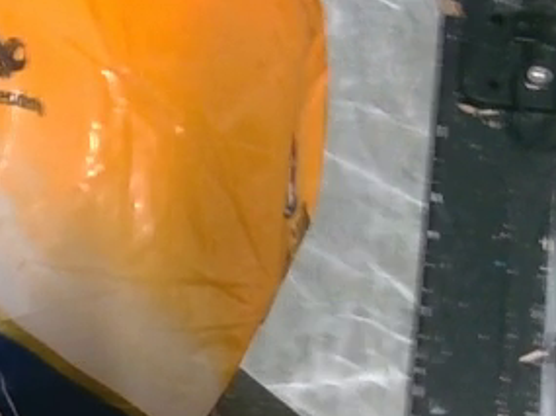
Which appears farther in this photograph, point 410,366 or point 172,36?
point 410,366

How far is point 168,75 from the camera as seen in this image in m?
0.075

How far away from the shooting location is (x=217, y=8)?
77mm

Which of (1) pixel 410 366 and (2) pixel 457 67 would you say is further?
(2) pixel 457 67

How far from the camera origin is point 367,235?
42.6 centimetres

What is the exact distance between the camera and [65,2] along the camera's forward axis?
0.074m

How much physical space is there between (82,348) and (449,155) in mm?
382

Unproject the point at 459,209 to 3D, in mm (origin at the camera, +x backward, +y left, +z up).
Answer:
(-432, -95, -1)

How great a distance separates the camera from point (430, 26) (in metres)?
0.463

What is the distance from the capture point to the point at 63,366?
0.260 feet

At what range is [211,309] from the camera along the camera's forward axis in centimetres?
8.1

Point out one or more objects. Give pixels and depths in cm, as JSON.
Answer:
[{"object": "bottle", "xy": [112, 125], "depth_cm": 7.3}]

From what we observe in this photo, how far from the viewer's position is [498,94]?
0.446 metres

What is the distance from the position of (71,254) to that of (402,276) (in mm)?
358

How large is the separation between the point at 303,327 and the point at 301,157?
328 mm

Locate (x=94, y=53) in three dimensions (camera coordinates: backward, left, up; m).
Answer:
(-0.073, 0.018, 0.015)

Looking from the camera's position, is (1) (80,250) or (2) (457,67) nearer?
(1) (80,250)

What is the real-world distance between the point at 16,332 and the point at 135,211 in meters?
0.020
